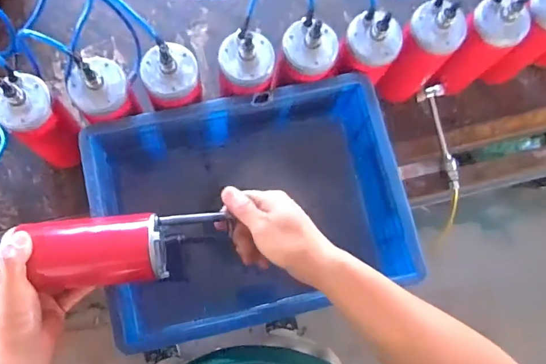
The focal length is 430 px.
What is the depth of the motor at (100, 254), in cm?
49.5
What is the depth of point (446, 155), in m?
0.698
